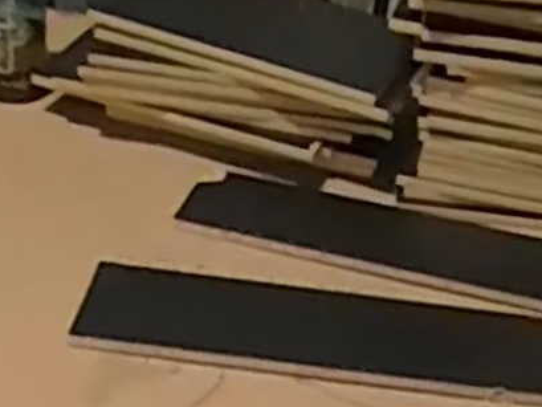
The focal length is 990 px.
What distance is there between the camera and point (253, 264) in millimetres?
1024

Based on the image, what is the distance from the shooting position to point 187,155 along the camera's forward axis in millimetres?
1196

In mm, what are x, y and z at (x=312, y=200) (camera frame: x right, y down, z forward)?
(48, -3, 1149)

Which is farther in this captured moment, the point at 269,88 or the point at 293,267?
the point at 269,88

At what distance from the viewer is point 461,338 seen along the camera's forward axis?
0.949m

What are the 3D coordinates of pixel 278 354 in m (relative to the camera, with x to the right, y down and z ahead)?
(0.008, 0.142, 0.928)

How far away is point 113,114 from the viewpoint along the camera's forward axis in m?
1.203

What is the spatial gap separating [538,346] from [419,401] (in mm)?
142

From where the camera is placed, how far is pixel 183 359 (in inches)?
36.33

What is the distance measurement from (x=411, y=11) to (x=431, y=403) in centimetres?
42.3

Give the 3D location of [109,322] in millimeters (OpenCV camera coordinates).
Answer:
(-152, 112, 939)

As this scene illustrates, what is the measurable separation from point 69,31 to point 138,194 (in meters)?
0.251

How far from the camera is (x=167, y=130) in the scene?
1188mm

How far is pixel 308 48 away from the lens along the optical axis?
4.865 ft

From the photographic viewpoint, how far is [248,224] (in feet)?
3.720

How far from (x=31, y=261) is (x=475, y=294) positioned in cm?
51.0

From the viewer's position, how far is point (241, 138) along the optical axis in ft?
3.876

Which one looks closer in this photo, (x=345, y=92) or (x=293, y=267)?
(x=293, y=267)

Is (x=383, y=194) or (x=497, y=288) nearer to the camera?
(x=497, y=288)

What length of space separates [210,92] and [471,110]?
30.9 cm

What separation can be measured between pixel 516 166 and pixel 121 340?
488 millimetres
